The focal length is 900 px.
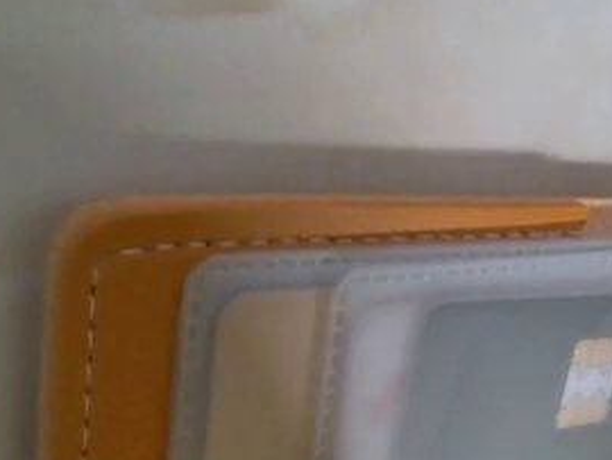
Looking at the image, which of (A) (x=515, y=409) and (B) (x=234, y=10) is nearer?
(B) (x=234, y=10)

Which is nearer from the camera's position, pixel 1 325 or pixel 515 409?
pixel 1 325

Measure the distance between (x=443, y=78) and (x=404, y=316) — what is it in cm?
2.4

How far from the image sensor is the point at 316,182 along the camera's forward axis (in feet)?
0.278

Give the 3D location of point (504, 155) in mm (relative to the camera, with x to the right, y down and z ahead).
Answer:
(21, -8, 96)

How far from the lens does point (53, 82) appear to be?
0.070m

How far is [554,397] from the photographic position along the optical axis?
0.323 feet

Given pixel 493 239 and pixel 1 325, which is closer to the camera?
pixel 1 325

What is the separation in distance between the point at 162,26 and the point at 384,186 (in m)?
0.028

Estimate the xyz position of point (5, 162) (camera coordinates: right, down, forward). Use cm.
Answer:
(-2.3, -0.5, 7.0)

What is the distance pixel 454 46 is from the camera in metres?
0.089

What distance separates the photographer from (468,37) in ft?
0.293

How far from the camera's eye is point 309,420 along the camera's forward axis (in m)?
0.085

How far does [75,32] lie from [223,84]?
0.043 ft

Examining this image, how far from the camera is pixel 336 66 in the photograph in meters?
0.083

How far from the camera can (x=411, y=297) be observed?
0.086 metres

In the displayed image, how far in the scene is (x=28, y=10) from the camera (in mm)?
68

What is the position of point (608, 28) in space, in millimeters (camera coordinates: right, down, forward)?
(33, -22, 99)
